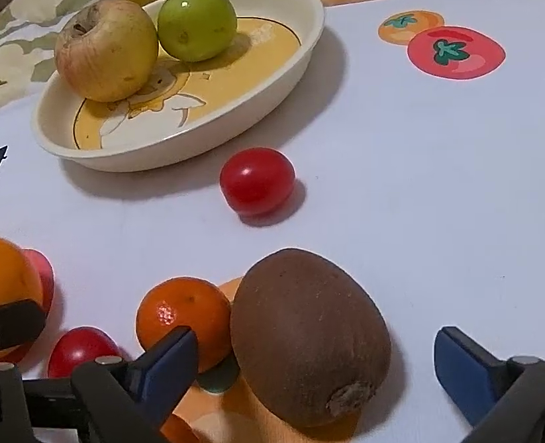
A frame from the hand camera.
### What's the camera-distance offset of the surface at column 120, row 23 beyond the surface at column 541, row 142?
By about 72 millimetres.

### What's the camera-distance offset of the surface at column 49, row 258 beyond the surface at column 424, row 320?
By about 78 millimetres.

### What's the camera-distance offset of the surface at column 4, row 67 beyond the surface at column 270, row 246?
By about 709 millimetres.

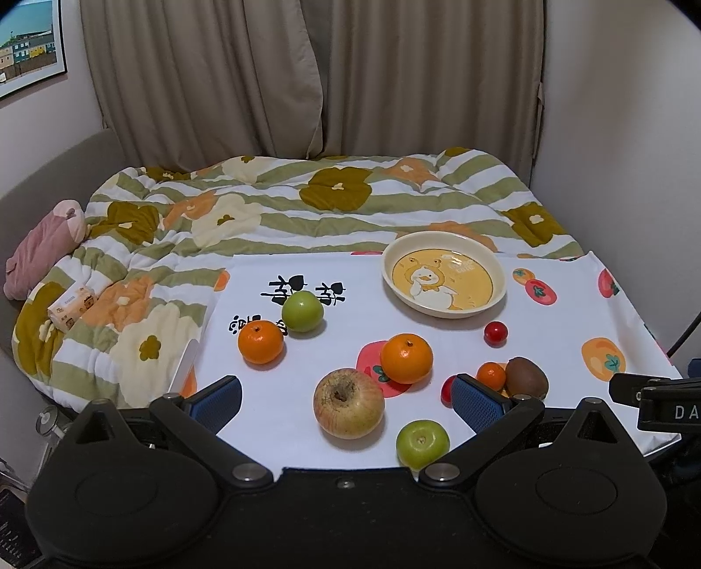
### What's the camera-distance offset of the surface at column 274, row 209 beyond the surface at column 402, row 340?
By about 670 millimetres.

### What's the camera-distance offset of the surface at column 170, row 59 beyond the surface at column 521, row 262?
By about 495 millimetres.

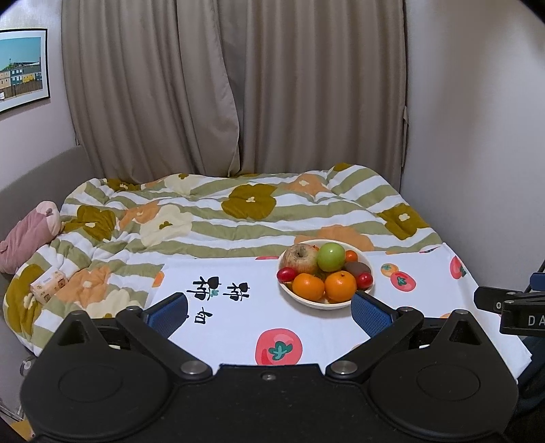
### What's the camera-distance offset of the surface at column 174, row 168 beyond the surface at column 188, row 341?
By about 1080 millimetres.

